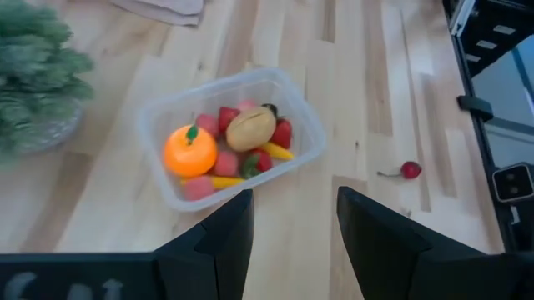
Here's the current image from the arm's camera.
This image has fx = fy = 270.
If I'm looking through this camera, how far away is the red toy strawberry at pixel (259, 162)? 28.8cm
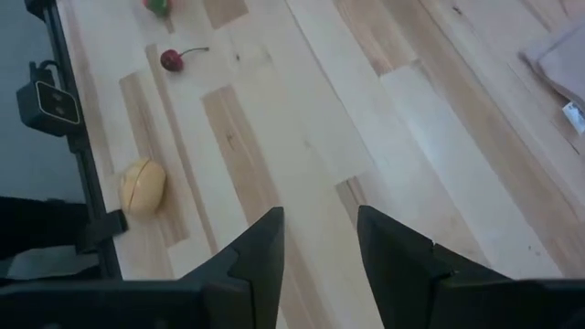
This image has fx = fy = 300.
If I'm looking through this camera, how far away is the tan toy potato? 27.9cm
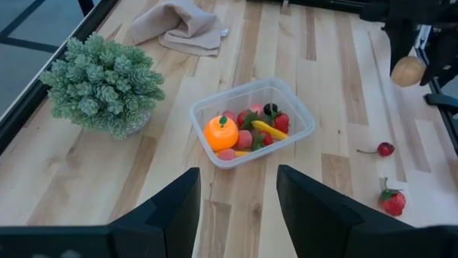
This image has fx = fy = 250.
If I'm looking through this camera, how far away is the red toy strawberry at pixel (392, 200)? 34.1cm
